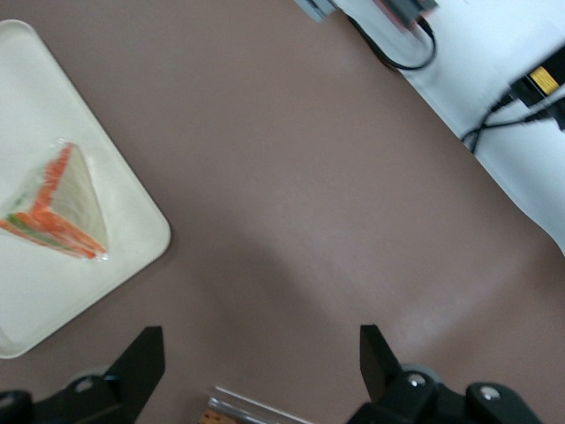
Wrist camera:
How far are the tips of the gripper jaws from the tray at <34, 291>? 41.5 centimetres.
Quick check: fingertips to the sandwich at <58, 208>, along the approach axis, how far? 20.7 centimetres.
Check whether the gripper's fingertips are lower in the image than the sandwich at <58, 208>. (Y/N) Y.
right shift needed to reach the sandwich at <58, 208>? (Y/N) N.
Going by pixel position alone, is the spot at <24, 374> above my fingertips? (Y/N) N.
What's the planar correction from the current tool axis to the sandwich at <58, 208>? 23.2 centimetres left, 3.2 centimetres up.
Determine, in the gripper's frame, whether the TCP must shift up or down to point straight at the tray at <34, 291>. Down.
